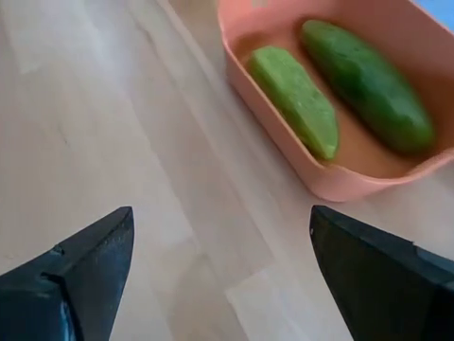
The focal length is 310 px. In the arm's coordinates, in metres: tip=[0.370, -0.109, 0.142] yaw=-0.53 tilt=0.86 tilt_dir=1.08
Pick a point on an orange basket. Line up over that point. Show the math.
Orange basket: at (447, 70)
Spot straight below the gripper: (214, 284)
Offset right in the picture ≈ 0.186 m
Offset up in the picture ≈ 0.147 m
Picture right, in the arm's axes = (cos(yaw), sin(yaw)) = (cos(-0.53), sin(-0.53)) = (0.863, -0.506)
Picture up, in the arm's axes = (-sin(yaw), cos(yaw)) = (0.506, 0.863)
Move = offset right × picture right + offset up × picture up = 0.186 × (0.863, -0.506) + 0.147 × (0.506, 0.863) = (0.235, 0.033) m
Goal = tip + move = (0.370, -0.109) + (0.235, 0.033) = (0.605, -0.076) m
Length of the move = √(0.235² + 0.033²) = 0.237 m
Lined up already (within 0.02 m)? 0.237 ≥ 0.02, so no
